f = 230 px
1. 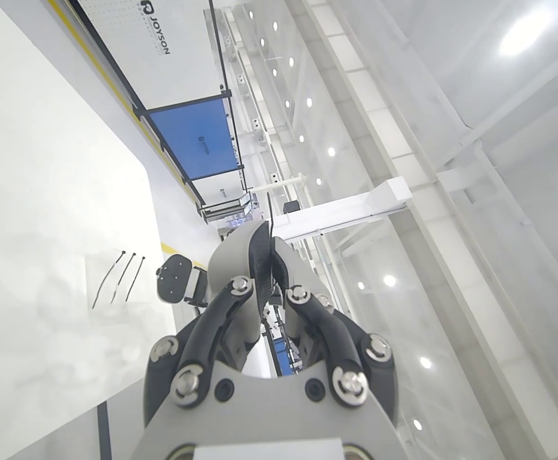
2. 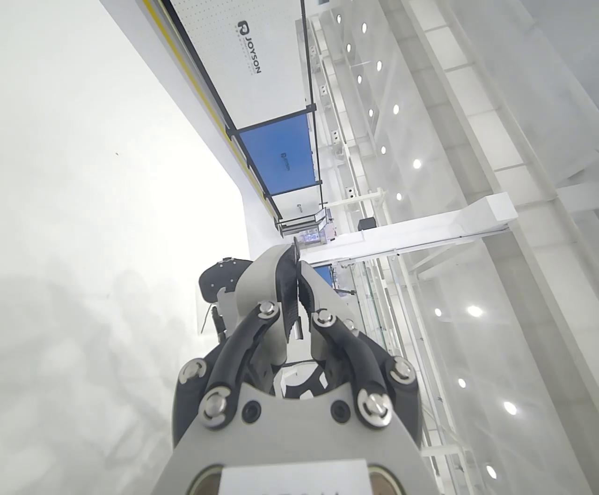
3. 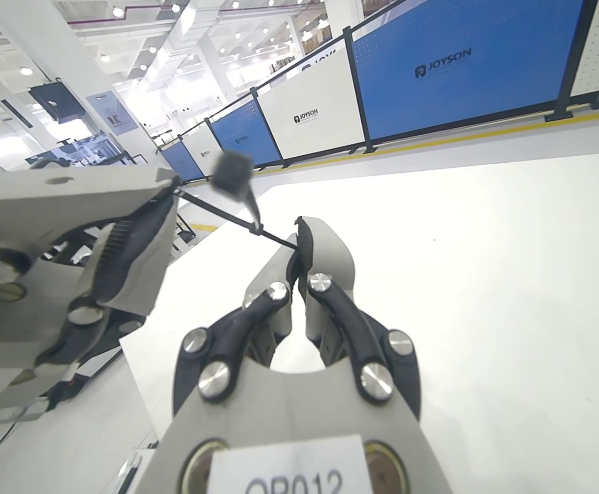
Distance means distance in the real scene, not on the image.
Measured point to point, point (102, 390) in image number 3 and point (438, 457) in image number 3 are 1.9 meters apart.
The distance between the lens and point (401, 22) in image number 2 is 3.5 meters.
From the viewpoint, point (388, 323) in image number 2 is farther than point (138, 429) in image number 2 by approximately 4.7 meters.
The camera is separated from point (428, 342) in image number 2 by 4.2 meters.
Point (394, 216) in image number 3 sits 0.4 meters from the camera.
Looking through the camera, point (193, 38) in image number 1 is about 1.9 meters away.
